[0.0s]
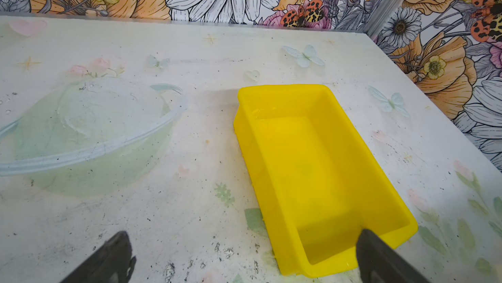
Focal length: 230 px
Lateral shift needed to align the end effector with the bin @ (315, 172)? right by 12.1cm
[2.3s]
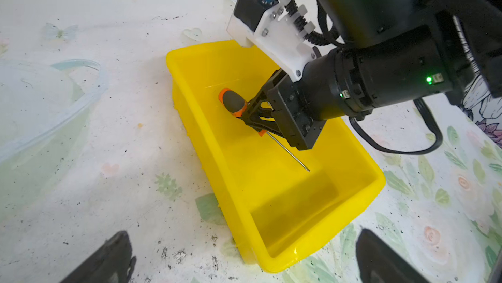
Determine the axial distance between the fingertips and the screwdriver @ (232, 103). ~23.5cm
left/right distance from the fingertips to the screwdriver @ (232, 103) left by 1.6cm
